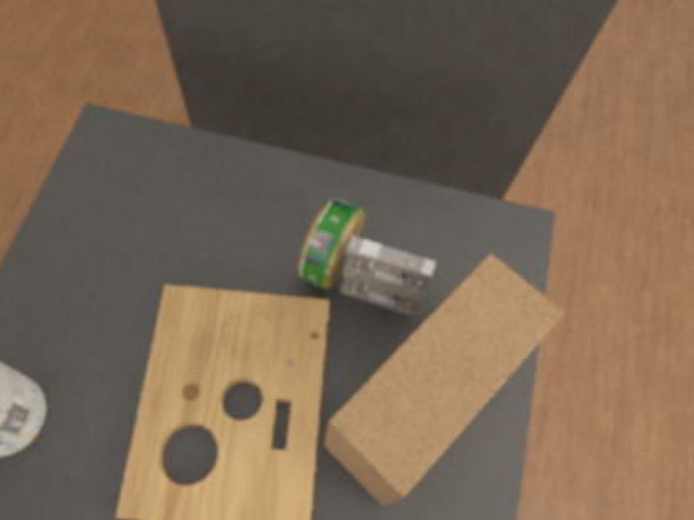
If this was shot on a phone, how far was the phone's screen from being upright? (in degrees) 66
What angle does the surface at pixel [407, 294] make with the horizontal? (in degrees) 90
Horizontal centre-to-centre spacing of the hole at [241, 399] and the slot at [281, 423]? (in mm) 43
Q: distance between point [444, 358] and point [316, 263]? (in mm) 156
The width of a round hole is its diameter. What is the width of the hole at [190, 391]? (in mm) 17
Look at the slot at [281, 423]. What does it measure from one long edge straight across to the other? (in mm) 14
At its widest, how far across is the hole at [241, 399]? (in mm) 39
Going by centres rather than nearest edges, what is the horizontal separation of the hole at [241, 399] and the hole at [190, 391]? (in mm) 48
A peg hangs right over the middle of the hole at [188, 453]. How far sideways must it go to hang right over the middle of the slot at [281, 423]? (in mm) 86
